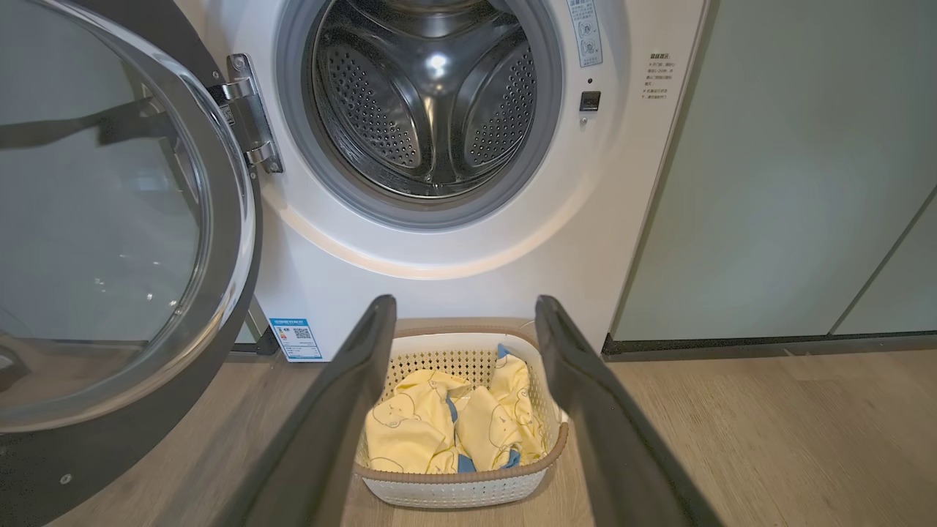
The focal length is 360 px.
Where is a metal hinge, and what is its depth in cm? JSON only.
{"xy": [249, 113], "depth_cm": 42.1}
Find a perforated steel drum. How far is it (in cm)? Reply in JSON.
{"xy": [429, 96], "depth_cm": 42.7}
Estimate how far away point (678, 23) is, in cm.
35.5
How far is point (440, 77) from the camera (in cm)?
41.2
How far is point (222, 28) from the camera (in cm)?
37.2
